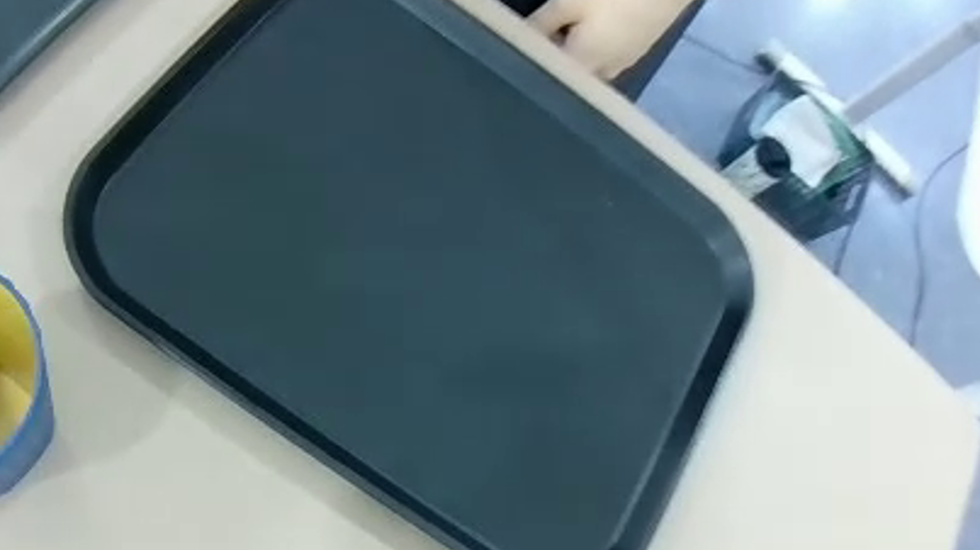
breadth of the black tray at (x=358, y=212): 34 centimeters.
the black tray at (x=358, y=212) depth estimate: 45 centimeters.
